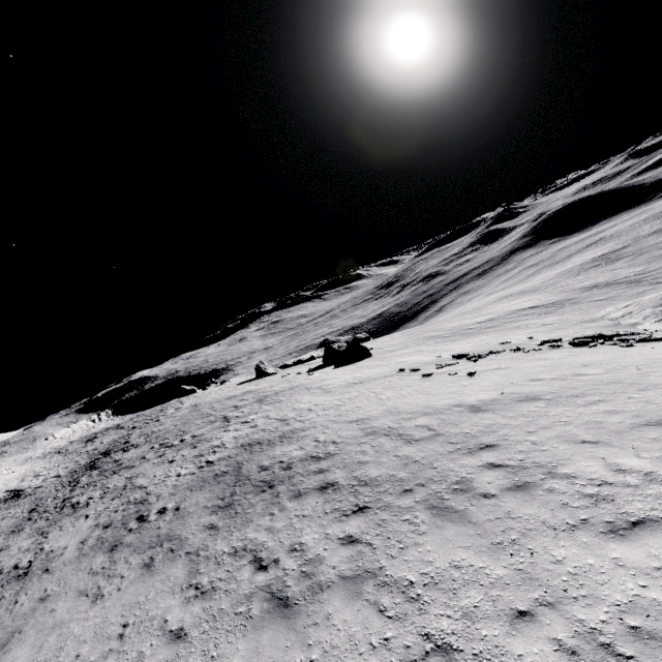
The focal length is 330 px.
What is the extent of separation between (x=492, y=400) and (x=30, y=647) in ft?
53.3

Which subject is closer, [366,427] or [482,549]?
[482,549]

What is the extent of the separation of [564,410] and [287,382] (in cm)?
2617

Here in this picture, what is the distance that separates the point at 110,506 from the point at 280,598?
50.4ft

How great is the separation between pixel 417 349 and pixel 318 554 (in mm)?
30664

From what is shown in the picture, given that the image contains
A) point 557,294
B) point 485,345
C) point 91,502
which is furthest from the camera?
point 557,294

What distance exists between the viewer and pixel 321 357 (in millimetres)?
59375

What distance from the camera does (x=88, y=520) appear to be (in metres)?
16.8

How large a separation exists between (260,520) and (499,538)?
23.0 ft

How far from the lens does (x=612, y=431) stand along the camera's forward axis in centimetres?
854

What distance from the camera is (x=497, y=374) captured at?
56.0ft

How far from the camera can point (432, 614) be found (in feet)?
17.8

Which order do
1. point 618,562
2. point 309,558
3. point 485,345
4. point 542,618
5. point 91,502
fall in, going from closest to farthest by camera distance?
point 542,618 → point 618,562 → point 309,558 → point 91,502 → point 485,345

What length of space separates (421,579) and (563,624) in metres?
2.26

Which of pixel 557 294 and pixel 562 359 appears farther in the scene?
pixel 557 294

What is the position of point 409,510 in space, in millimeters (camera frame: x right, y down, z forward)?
(1919, 4410, 8133)

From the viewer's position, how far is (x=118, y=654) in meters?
7.30

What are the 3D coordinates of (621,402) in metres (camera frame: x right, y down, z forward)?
(8.72, 2.16, 9.95)

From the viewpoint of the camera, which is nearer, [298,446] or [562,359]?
[298,446]

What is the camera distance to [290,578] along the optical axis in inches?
294

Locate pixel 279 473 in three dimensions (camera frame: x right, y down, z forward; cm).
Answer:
(-203, 564, 1312)

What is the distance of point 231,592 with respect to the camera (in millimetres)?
7777

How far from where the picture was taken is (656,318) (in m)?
24.0
